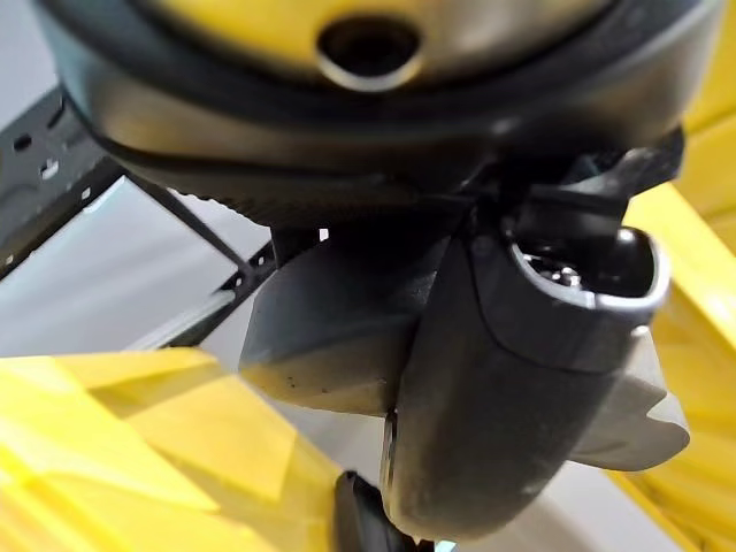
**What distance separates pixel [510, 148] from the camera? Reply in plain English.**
I'd say 2.0 in.

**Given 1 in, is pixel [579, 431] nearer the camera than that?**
no

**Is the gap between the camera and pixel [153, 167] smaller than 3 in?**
yes

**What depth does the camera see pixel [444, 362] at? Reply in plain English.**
Looks like 2.5 in.

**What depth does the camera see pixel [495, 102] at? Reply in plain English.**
Maybe 1.8 in.

